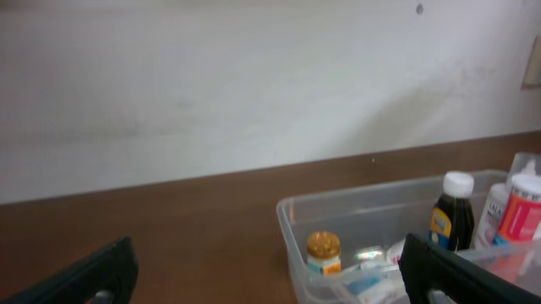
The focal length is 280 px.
The distance separating the dark bottle located at (451, 222) from the fingertips is 33.0 cm.
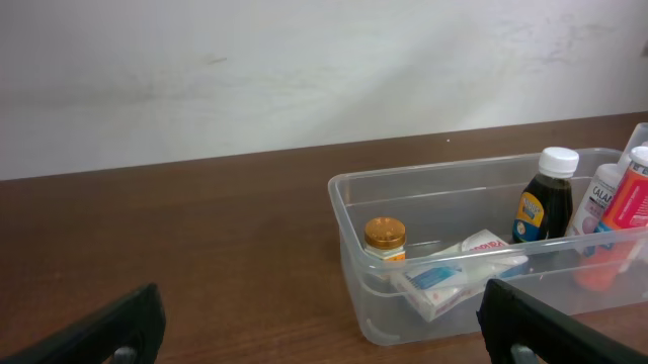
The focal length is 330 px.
The distance separating the dark bottle located at (545, 208) from the fingertips is 31.5 cm.
